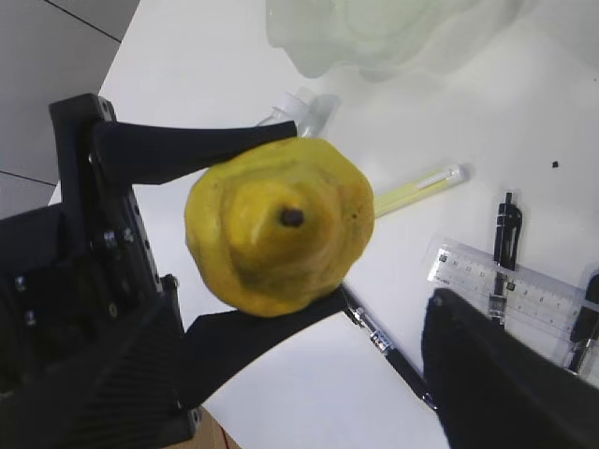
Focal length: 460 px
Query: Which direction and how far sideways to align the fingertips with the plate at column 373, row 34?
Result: Right: 80 millimeters
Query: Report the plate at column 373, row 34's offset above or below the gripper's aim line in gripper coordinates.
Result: Up: 42 millimeters
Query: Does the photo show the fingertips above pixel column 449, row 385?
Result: Yes
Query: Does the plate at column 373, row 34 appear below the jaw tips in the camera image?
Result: No
